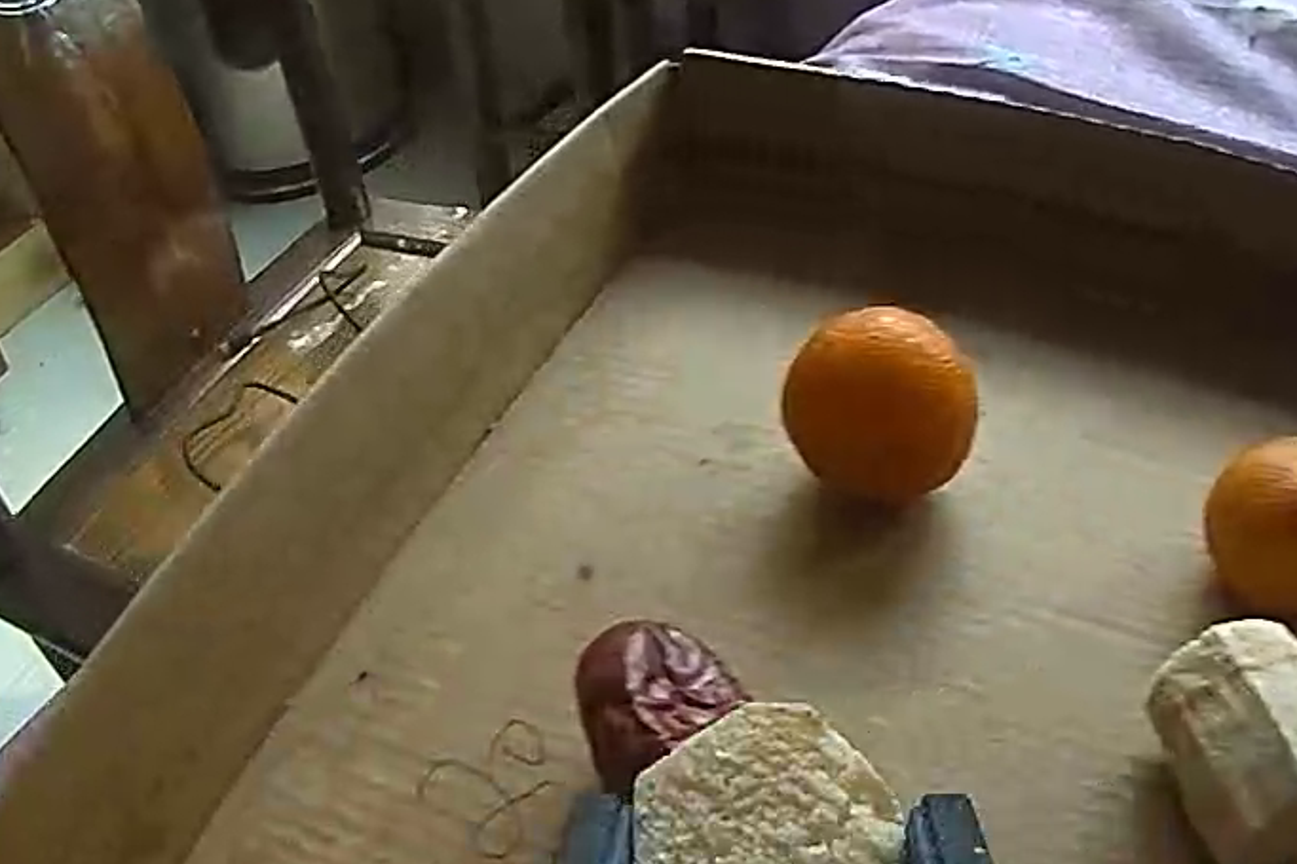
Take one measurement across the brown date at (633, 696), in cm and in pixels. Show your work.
Physical span ≈ 2.2 cm
Edge pixels: (585, 734), (702, 644)
Span in the image = √((702 - 585)² + (734 - 644)²) = 148 px
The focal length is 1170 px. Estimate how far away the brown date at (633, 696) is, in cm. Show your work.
Depth = focal length · physical span / span in the image = 1170 · 2.2 / 148 = 17.4 cm
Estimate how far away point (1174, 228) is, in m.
0.261
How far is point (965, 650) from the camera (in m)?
0.199
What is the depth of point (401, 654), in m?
0.201
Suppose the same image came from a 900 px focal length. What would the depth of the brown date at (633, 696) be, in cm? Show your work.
Depth = focal length · physical span / span in the image = 900 · 2.2 / 148 = 13.4 cm
